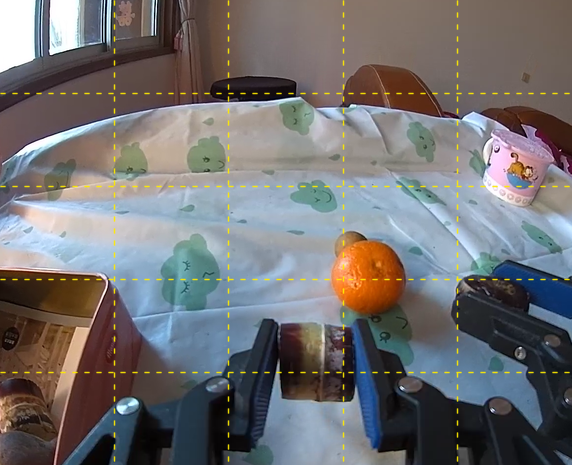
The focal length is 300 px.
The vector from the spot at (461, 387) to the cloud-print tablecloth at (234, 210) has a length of 22.7 cm.
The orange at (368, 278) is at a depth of 16.5 cm.
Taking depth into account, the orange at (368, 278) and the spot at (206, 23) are 257.8 cm apart.
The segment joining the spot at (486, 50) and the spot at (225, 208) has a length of 273.8 cm.
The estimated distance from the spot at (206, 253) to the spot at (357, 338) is 14.7 cm.
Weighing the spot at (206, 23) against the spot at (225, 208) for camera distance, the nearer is the spot at (225, 208).
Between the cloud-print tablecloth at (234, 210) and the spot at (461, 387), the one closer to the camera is the spot at (461, 387).
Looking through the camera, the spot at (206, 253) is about 21.9 cm away.
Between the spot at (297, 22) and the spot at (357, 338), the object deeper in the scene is the spot at (297, 22).
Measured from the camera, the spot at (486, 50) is 176.5 cm away.
